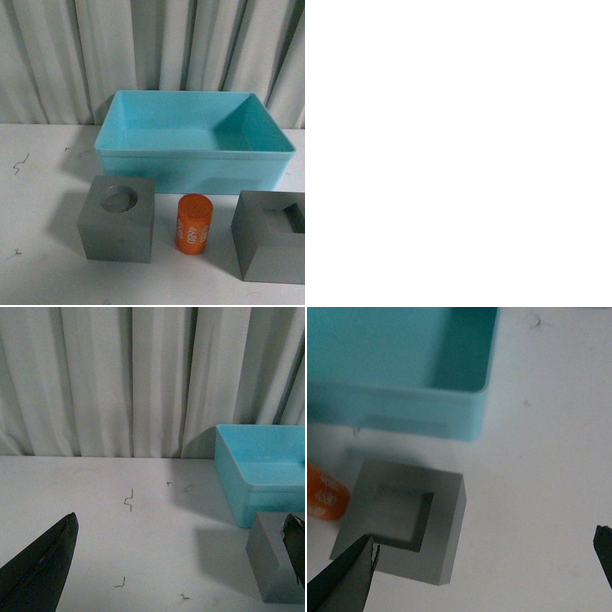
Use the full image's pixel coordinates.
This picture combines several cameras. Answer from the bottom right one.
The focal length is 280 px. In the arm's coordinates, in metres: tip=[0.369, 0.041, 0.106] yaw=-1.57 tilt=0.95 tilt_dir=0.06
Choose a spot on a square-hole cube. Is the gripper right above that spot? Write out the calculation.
Square-hole cube: at (447, 527)
Spot straight below the gripper: (473, 576)
Error right in the image ≈ -0.019 m
Error up in the image ≈ 0.031 m
Image right, in the arm's axes = (cos(yaw), sin(yaw)) = (cos(-1.57), sin(-1.57)) = (0.001, -1.000)
Image up, in the arm's axes = (-sin(yaw), cos(yaw)) = (1.000, 0.001)
Move = error right · image right + error up · image up = -0.019 · (0.001, -1.000) + 0.031 · (1.000, 0.001) = (0.031, 0.019) m
Target = tip + move = (0.369, 0.041) + (0.031, 0.019) = (0.400, 0.060) m
Length of the move = √(0.031² + 0.019²) = 0.036 m
Lined up (within 0.02 m)? 0.036 ≥ 0.02, so no
